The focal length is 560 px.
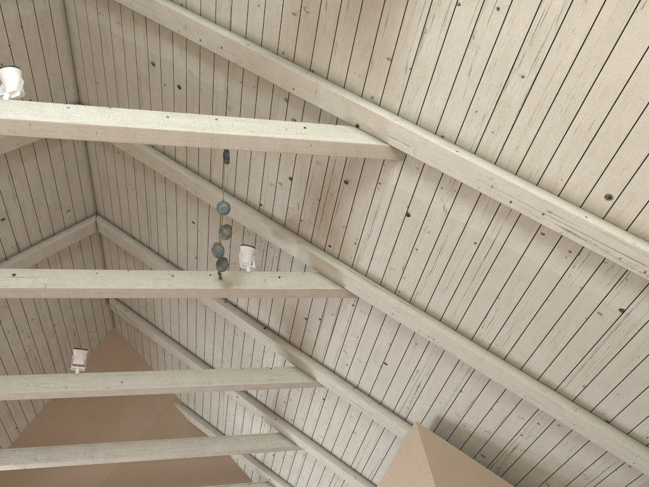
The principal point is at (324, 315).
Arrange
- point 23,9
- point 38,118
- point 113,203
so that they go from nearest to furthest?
point 38,118
point 23,9
point 113,203

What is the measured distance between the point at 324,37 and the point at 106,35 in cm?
98

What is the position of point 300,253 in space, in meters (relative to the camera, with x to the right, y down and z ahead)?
(-0.09, -0.23, 2.07)

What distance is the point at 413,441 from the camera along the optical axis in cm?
222

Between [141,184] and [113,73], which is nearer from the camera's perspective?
[113,73]

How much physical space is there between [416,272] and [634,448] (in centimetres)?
86

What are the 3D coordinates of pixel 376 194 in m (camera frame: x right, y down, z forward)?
(0.16, -0.38, 1.77)

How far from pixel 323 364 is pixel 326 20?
138cm

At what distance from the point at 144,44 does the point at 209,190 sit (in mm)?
545

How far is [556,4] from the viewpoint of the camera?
1.21m

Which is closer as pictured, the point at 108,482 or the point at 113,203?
the point at 113,203

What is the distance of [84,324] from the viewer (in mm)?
3243

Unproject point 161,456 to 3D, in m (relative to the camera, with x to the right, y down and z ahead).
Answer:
(-0.81, 0.70, 2.77)

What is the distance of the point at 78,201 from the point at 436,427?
1970mm

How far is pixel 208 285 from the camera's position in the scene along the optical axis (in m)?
1.93

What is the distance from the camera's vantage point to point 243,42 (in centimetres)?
169

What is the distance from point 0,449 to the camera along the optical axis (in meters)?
2.63

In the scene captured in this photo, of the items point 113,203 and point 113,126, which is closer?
point 113,126

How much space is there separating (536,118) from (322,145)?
1.83ft

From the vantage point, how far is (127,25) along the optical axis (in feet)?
6.45

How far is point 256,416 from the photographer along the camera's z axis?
3.09 m

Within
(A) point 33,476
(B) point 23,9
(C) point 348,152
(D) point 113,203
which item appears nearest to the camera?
(C) point 348,152

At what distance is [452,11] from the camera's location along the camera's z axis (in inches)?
52.5
